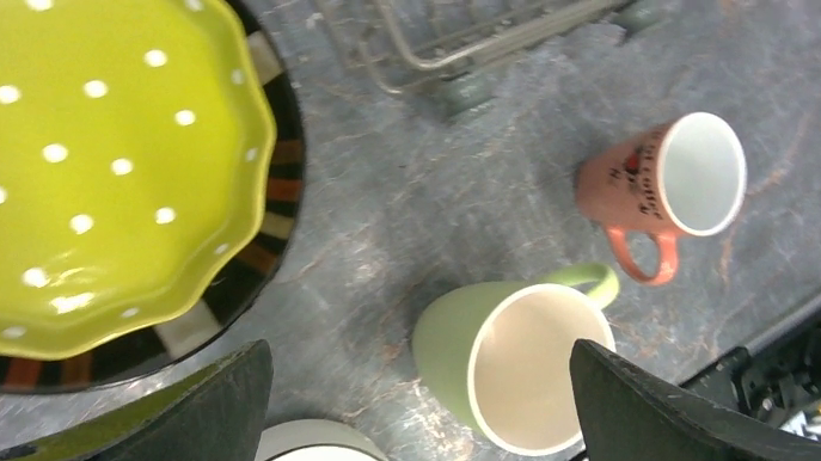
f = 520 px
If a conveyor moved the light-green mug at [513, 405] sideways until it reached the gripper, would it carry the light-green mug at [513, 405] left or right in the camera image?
Left.
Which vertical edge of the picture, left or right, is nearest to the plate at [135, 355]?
Left.
